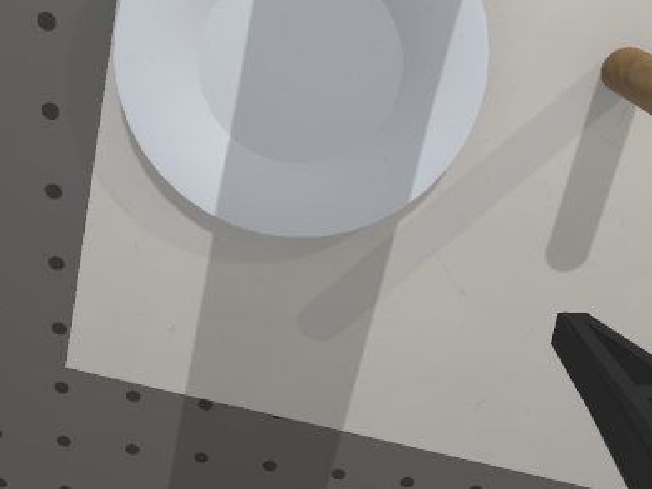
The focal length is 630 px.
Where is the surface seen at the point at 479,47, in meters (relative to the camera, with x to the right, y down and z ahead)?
(0.073, -0.094, 0.299)

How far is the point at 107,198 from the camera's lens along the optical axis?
34.9 cm

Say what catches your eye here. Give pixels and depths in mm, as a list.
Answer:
- plate [301, 50]: 307 mm

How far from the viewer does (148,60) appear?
0.30 metres

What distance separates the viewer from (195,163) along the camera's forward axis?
1.075 ft

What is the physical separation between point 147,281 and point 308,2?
0.19 m

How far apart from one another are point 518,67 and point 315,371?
0.22 meters

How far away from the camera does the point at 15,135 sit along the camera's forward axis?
1.085ft

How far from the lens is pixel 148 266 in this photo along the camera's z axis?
37.1 centimetres

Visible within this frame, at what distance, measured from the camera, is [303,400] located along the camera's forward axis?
16.59 inches

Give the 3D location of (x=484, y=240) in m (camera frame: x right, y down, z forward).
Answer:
(0.089, -0.003, 0.366)

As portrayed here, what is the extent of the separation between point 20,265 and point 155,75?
0.15 metres

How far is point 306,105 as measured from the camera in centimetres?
32.1

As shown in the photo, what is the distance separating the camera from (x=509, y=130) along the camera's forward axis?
334 millimetres
